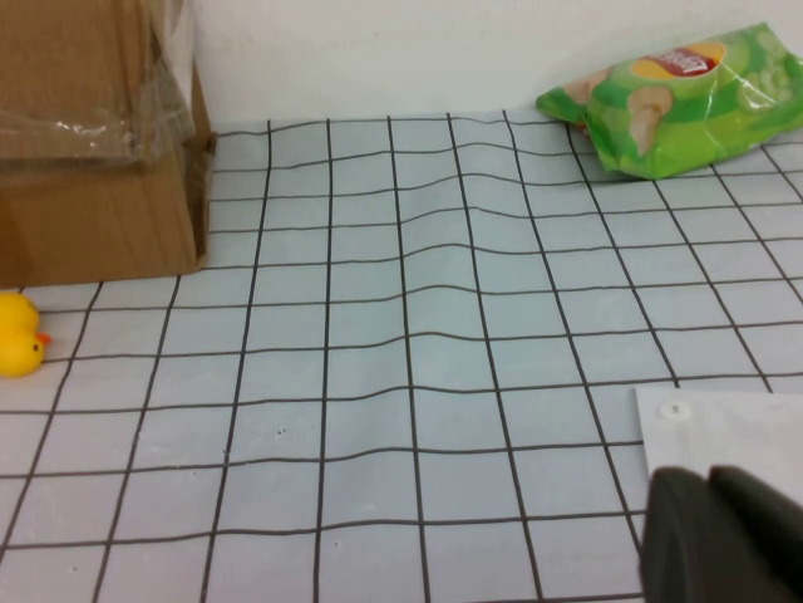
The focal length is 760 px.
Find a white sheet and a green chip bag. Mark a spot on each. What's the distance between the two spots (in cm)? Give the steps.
White sheet: at (727, 429), depth ~ 42.2 cm
Green chip bag: at (676, 102), depth ~ 56.3 cm
Difference across the image ~ 22.1 cm
Depth difference = 56.3 - 42.2 = 14.1 cm
Straight-line distance = sqrt(difference across the image**2 + depth difference**2) = sqrt(22.1**2 + 14.1**2) = 26.2 cm
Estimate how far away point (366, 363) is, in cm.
45.8
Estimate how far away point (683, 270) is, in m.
0.522
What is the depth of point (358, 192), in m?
0.589
